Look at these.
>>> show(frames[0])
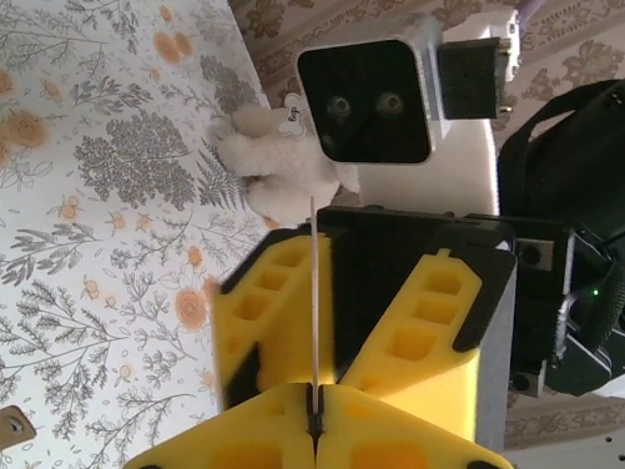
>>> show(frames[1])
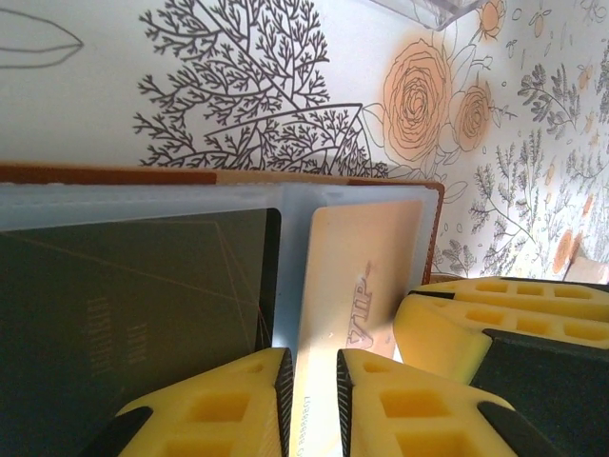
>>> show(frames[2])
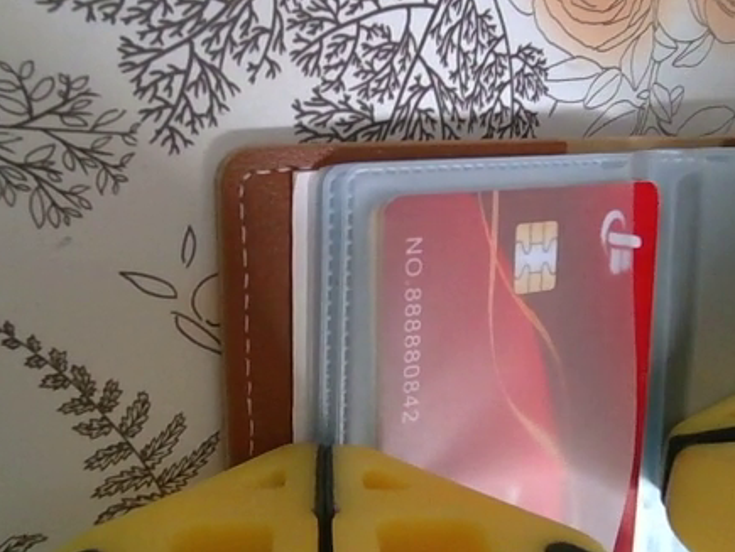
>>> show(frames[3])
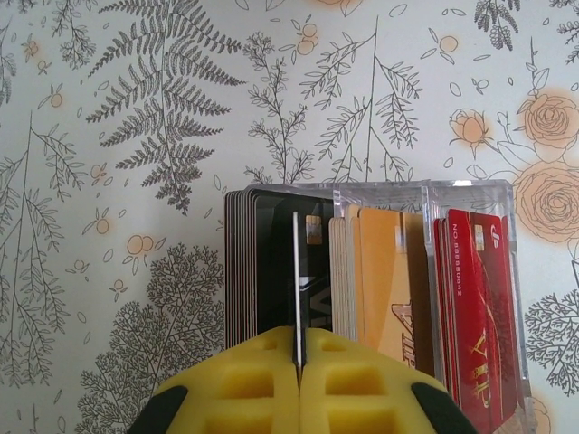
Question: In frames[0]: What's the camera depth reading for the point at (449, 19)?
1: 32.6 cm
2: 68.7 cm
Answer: 2: 68.7 cm

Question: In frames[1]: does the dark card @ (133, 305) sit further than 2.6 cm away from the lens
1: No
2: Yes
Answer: 2: Yes

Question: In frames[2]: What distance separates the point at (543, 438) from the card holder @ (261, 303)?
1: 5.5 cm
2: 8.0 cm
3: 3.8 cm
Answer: 1: 5.5 cm

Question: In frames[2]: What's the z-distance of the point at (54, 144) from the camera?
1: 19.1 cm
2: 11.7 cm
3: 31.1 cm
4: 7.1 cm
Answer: 4: 7.1 cm

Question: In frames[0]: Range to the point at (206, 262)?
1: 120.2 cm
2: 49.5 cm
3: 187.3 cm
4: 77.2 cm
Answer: 2: 49.5 cm

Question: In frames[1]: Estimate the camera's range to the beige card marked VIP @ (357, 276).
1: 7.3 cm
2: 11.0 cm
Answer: 2: 11.0 cm

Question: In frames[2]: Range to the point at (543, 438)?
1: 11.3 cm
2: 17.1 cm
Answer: 1: 11.3 cm

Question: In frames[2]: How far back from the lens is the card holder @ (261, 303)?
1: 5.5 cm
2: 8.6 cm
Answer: 2: 8.6 cm

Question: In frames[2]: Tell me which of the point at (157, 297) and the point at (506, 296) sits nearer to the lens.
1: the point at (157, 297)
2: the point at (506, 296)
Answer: 1: the point at (157, 297)

